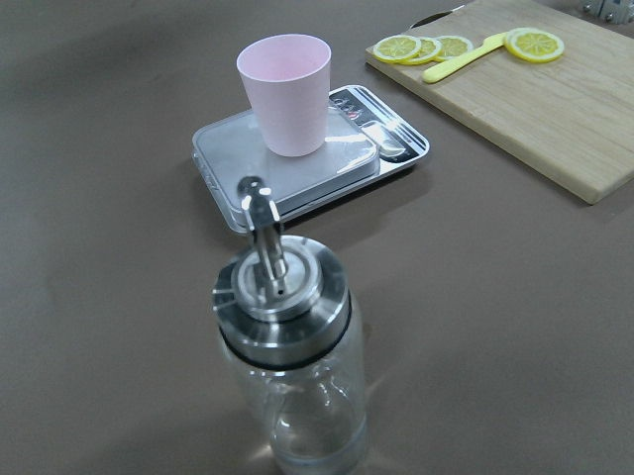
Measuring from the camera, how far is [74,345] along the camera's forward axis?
14.07 inches

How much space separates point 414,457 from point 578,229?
231mm

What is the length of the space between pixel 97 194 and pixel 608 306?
47.0cm

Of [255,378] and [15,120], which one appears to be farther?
[15,120]

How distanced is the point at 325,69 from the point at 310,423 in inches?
10.36

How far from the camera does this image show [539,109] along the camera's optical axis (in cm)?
45.6

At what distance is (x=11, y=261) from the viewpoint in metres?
0.425

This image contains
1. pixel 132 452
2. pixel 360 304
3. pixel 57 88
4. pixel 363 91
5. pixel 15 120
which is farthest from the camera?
pixel 57 88

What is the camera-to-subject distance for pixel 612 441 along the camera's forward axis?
10.66 inches

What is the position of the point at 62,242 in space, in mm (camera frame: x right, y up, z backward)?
(-242, -7, -433)

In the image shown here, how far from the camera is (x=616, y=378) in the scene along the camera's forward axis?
0.967 ft

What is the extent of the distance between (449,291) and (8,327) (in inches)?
14.11

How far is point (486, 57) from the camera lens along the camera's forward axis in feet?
1.723

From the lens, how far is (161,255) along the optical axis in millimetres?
409

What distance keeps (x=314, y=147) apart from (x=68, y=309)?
25.0 centimetres

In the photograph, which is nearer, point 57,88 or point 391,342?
point 391,342

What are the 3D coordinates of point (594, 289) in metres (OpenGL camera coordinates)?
(0.204, -0.039, -0.338)

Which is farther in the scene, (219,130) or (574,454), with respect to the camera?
(219,130)

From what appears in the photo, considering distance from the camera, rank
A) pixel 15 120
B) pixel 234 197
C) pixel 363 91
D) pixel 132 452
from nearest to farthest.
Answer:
pixel 132 452, pixel 234 197, pixel 363 91, pixel 15 120

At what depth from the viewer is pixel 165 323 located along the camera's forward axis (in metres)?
0.362

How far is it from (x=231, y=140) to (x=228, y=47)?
278 millimetres

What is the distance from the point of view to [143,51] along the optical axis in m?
0.678

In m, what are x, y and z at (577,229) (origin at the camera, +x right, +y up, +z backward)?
(0.212, 0.006, -0.376)
